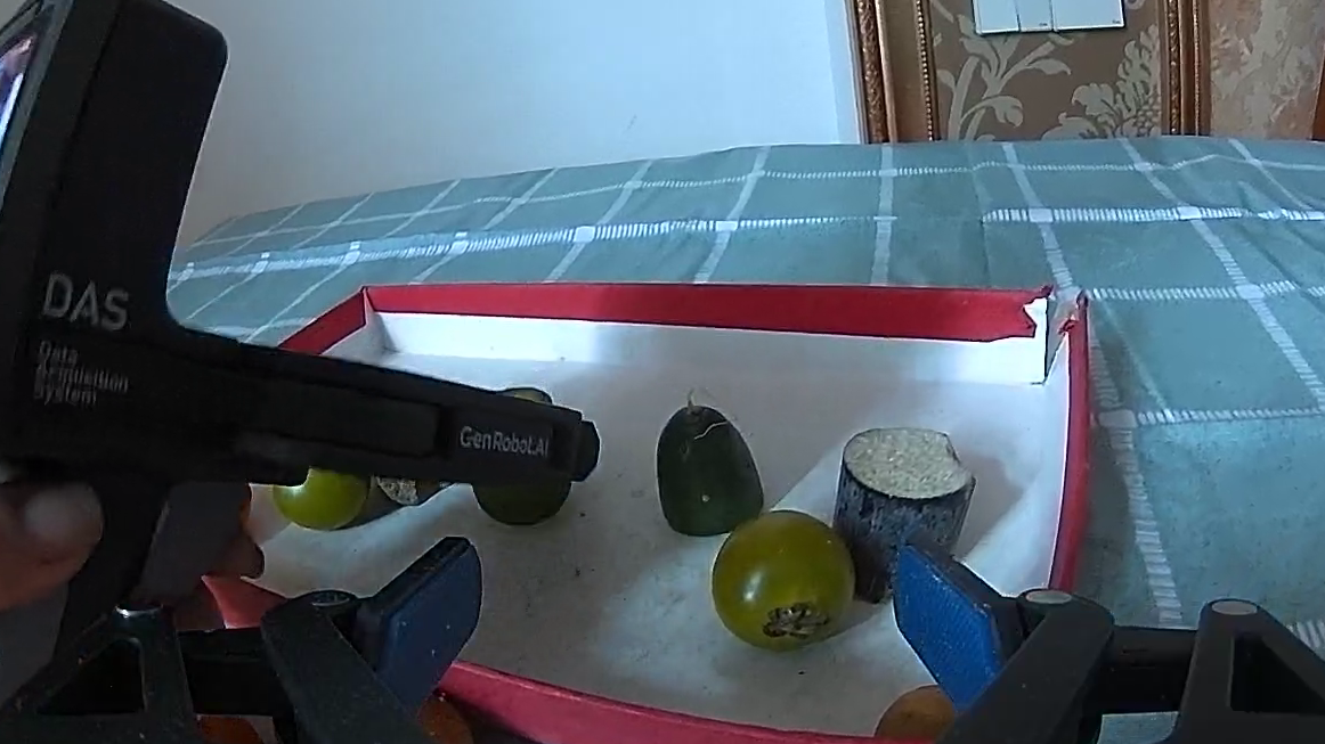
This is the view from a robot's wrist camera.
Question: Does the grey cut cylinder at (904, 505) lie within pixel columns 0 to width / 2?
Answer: no

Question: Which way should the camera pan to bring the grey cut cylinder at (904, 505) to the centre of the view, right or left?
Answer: right

